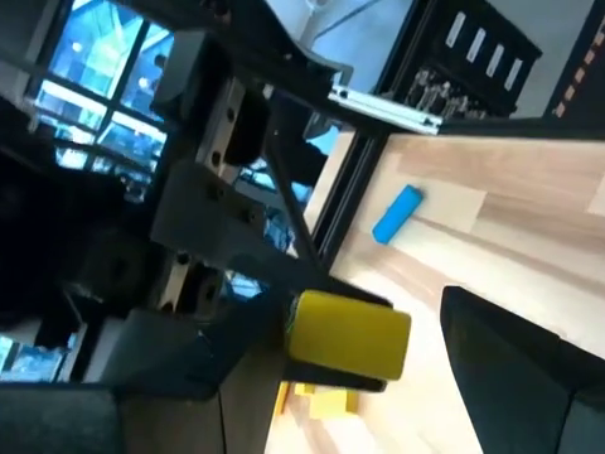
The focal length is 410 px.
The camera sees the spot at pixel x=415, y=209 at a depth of 46.6 cm.
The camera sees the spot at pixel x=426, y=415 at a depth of 34.5 cm.
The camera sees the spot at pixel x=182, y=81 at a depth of 15.2 cm.
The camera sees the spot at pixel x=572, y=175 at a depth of 29.8 cm.
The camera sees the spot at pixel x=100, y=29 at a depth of 305.6 cm.
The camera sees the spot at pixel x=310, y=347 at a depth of 9.2 cm.
